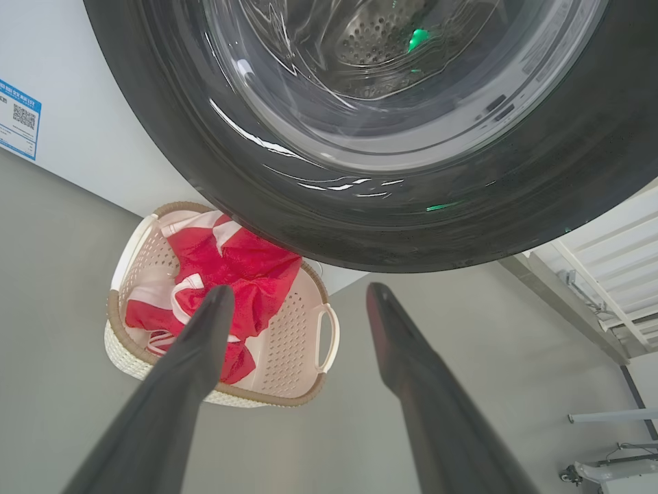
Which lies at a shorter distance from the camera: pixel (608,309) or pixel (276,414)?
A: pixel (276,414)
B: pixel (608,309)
A: pixel (276,414)
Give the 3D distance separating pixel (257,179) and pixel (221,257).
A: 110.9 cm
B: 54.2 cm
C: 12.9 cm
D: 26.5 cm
C: 12.9 cm
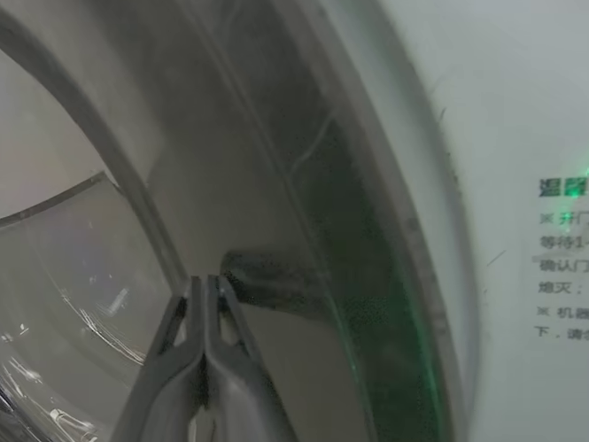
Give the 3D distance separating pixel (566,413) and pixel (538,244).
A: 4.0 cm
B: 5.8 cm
B: 5.8 cm
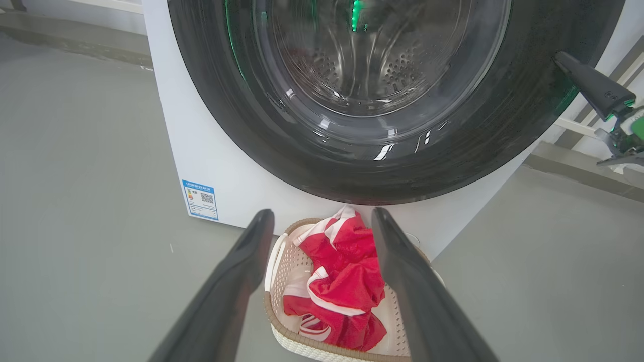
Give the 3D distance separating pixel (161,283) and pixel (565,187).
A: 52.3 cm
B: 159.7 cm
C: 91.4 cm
B: 159.7 cm
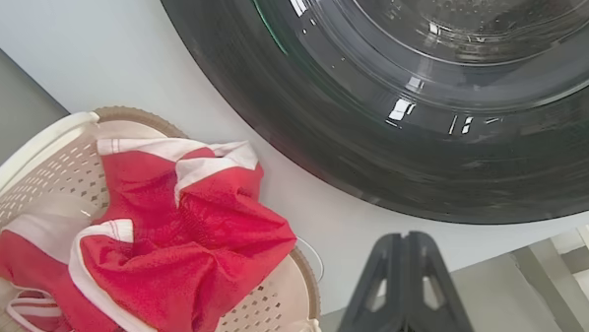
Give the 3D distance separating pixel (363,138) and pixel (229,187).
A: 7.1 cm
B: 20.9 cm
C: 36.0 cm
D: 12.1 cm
D: 12.1 cm
